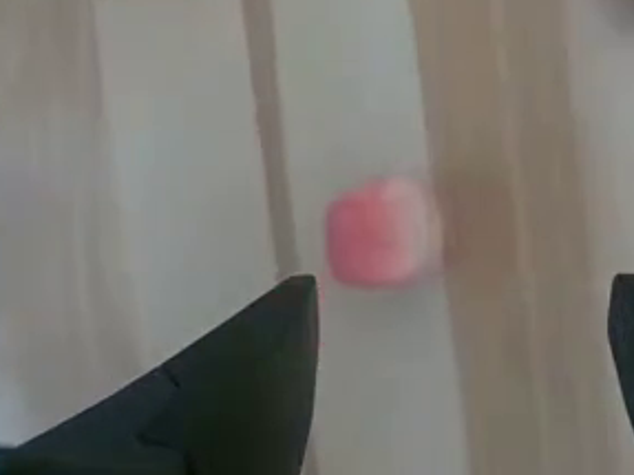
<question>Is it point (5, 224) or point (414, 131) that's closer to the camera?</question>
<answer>point (414, 131)</answer>
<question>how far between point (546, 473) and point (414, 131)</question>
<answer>around 3.6 inches</answer>
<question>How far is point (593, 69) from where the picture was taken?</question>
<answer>around 6.4 inches</answer>
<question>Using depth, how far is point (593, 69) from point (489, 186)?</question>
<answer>around 1.5 inches</answer>
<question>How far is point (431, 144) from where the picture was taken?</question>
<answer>around 7.0 inches</answer>
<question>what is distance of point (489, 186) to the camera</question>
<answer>around 6.8 inches</answer>
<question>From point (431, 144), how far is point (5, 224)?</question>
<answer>around 5.0 inches</answer>
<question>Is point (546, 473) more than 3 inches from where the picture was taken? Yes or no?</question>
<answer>yes</answer>
